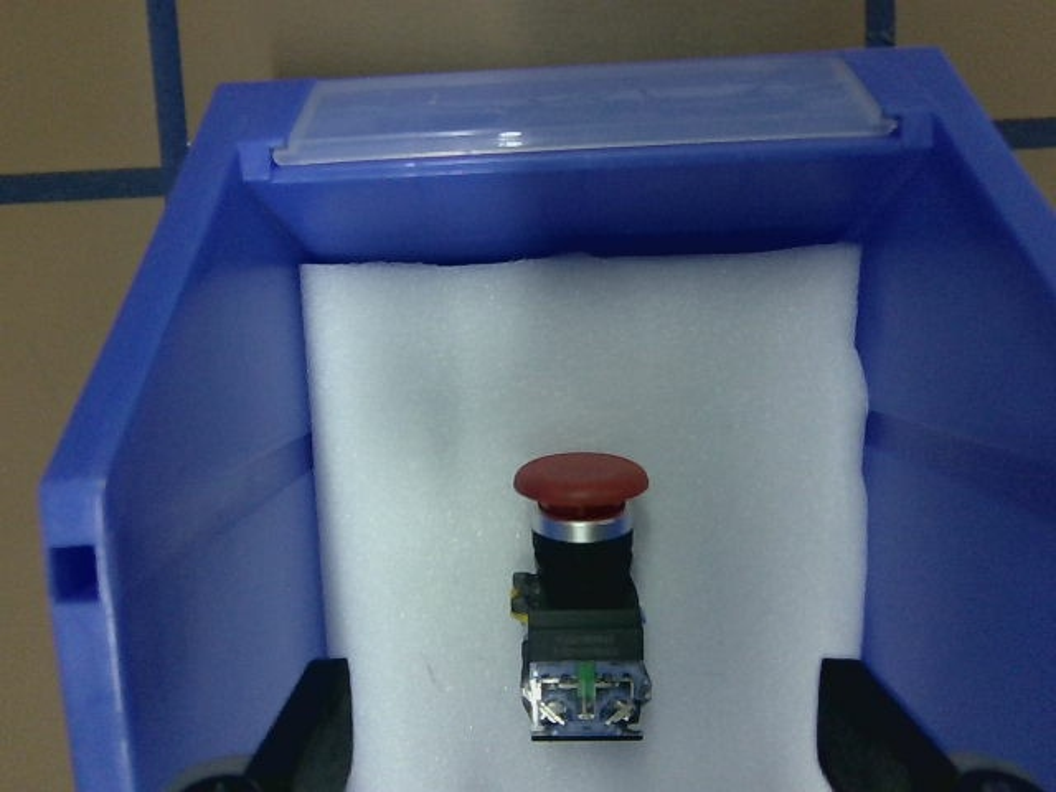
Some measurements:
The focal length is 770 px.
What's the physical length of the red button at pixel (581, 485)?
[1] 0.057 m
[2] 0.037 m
2
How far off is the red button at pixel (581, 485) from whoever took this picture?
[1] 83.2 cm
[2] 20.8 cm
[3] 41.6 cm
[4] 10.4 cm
2
